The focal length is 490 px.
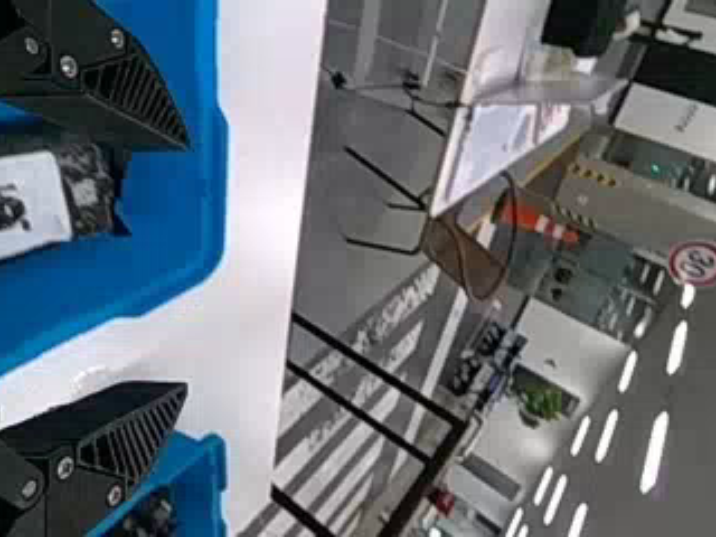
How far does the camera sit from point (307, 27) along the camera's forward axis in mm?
432

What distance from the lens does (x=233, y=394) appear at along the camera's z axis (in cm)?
63.2

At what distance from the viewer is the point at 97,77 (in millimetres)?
129

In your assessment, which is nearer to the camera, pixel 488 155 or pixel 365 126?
pixel 488 155

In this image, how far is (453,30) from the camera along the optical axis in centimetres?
235.6

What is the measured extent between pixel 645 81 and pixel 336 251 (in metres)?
8.527

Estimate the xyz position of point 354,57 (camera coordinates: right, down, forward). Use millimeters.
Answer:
(-12, -777, 1768)

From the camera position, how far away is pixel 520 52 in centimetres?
110.3

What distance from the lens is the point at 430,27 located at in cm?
215.0

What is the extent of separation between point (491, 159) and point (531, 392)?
29.042 ft

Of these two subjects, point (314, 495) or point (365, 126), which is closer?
point (365, 126)

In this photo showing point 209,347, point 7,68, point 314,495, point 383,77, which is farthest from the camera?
point 314,495

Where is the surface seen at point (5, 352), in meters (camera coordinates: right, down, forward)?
(-0.191, 0.045, 0.259)

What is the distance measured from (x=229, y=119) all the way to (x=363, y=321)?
9.318 ft

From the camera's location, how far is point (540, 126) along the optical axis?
1.593m

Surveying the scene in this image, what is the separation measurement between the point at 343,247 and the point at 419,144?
2.415 ft

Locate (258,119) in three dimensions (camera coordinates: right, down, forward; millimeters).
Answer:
(-90, -134, 434)

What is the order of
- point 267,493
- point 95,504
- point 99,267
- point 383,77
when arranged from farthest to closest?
point 383,77 > point 267,493 > point 99,267 > point 95,504

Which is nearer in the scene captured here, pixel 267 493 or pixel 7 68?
pixel 7 68

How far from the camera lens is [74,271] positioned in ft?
1.024

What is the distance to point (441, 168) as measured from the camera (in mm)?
1049

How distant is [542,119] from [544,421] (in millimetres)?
8688

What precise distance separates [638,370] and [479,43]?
31.347 ft
